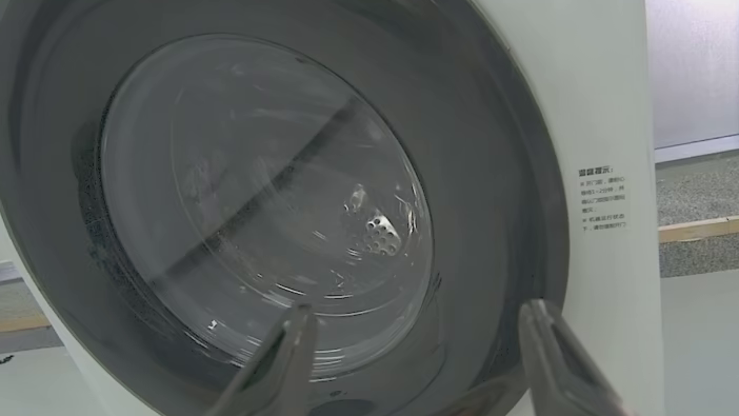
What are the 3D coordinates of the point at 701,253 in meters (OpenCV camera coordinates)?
(0.677, 0.090, 1.001)

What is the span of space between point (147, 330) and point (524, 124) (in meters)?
0.40

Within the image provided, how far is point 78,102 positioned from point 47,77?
0.087 ft

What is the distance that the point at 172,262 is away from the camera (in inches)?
20.57

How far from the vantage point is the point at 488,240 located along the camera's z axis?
358 mm

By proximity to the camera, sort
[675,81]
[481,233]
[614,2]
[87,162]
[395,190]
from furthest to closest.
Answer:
[675,81] → [87,162] → [395,190] → [481,233] → [614,2]

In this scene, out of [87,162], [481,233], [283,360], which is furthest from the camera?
[87,162]

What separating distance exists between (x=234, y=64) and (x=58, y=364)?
4.592 feet

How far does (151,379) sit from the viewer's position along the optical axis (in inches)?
20.44

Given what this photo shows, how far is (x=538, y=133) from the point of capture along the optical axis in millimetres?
310

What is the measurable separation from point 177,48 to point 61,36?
0.08m

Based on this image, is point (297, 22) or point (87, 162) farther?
point (87, 162)

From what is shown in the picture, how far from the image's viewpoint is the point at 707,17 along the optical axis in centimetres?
117.5

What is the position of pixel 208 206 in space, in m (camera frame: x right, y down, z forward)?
(-0.148, -0.001, 0.496)

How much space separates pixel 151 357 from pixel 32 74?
267mm

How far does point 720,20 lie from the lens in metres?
1.17

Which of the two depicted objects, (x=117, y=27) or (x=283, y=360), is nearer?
(x=283, y=360)

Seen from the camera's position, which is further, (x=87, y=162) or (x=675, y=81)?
(x=675, y=81)

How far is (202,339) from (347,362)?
151 mm

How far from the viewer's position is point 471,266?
1.231 feet

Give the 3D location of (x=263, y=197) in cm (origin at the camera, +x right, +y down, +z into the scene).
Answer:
(-9.4, -0.9, 47.3)

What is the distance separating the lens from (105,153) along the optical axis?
473 mm

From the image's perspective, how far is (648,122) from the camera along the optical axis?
332 millimetres
